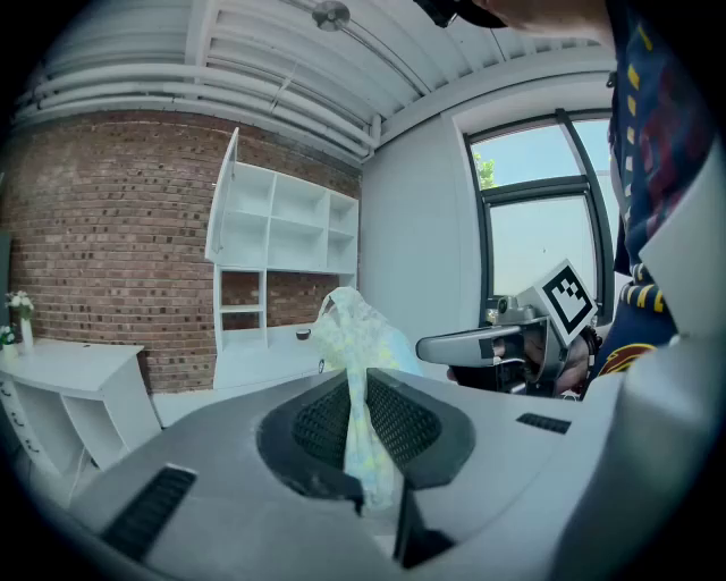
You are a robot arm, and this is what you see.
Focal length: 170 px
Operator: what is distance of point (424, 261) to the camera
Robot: 1.28 meters
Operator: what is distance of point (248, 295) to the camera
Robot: 1.15 meters
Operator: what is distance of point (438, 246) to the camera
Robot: 1.20 meters
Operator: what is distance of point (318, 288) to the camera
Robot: 1.54 meters
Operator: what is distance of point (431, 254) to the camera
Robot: 1.24 meters
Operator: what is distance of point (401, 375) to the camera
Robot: 0.10 meters
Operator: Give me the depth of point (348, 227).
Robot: 1.47 meters
